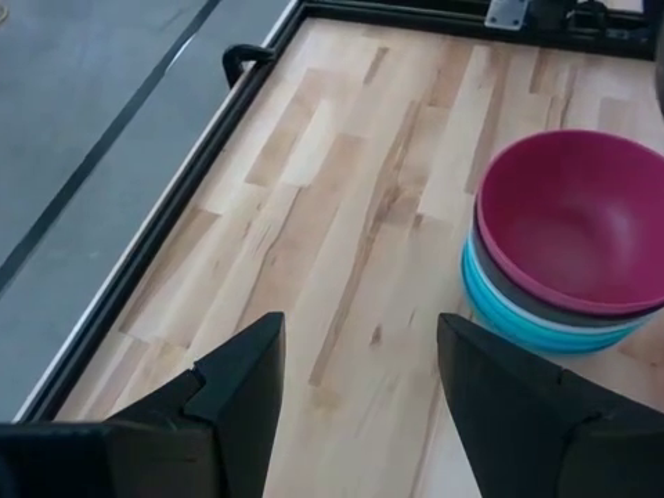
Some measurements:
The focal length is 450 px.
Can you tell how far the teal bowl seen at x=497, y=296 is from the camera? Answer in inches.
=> 13.3 inches
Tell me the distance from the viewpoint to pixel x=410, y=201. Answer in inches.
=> 20.8 inches
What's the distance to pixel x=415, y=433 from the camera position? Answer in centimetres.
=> 40.2 centimetres
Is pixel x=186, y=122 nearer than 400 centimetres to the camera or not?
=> Yes
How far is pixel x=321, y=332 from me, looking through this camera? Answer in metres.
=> 0.458 metres
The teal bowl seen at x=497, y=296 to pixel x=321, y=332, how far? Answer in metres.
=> 0.187 metres
